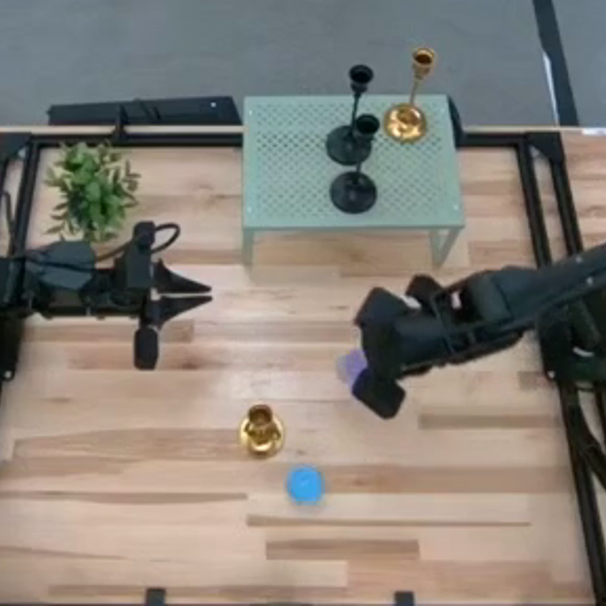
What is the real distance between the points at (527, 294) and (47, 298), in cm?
51.9
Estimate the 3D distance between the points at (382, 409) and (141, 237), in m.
0.361
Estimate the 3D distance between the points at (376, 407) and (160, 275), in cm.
30.6
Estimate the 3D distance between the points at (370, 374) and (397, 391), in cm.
3.9
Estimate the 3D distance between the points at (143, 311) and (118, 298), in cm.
4.6
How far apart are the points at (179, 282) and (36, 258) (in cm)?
17.8
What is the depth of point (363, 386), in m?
0.791
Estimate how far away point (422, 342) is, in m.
0.698
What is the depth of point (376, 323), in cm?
71.8
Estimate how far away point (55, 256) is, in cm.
74.5
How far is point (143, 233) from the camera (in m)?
0.842
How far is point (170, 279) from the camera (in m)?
0.837
